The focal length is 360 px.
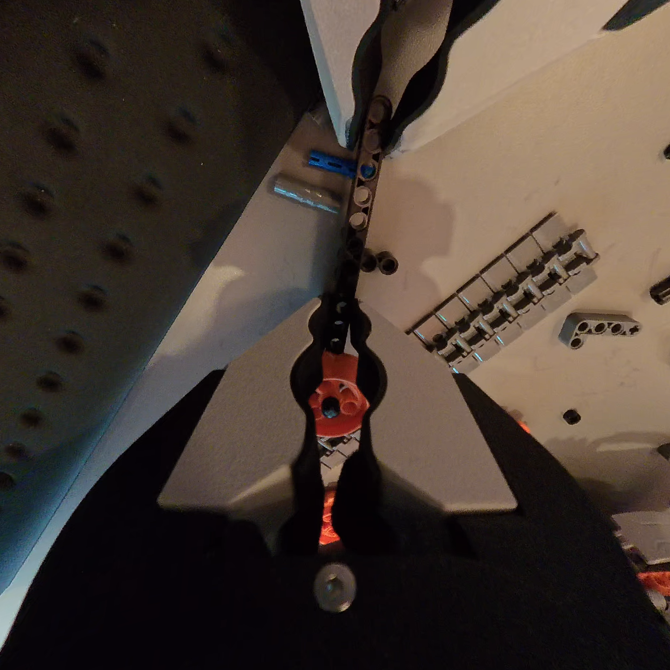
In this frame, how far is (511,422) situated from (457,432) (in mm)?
14

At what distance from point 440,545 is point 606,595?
0.024 metres

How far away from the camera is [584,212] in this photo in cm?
14.2

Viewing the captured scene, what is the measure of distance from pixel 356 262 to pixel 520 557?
0.099m

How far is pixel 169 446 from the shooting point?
0.074 meters

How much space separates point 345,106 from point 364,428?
0.267 ft

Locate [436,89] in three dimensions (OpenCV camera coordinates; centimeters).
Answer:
(2.3, -5.5, 8.2)

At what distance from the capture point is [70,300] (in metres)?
0.126

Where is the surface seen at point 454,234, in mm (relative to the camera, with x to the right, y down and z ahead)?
(48, -40, 143)

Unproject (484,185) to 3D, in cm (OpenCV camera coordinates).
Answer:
(5.7, -5.6, 13.5)

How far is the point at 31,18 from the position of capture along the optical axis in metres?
0.091

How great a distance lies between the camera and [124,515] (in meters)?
0.062

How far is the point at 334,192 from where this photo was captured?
0.133 m

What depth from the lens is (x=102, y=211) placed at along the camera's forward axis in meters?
0.113

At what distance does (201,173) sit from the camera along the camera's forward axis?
4.35 inches

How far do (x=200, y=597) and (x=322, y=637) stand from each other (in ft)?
0.056

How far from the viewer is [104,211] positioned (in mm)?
113
